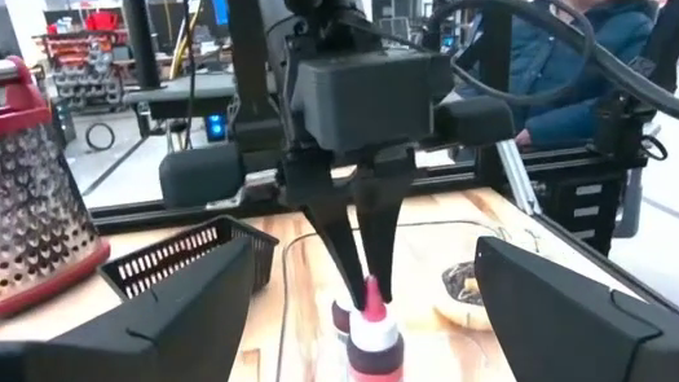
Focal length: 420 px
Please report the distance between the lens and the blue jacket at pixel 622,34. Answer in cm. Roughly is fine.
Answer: That's 114 centimetres.
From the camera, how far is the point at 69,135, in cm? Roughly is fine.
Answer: I'd estimate 406 centimetres.
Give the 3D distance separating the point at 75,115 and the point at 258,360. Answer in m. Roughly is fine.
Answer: It's about 5.20 metres.
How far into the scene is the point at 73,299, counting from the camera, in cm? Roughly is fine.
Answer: Maybe 46 centimetres.
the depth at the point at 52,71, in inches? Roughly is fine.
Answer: Looks like 173 inches.
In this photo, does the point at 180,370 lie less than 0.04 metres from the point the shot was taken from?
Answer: No
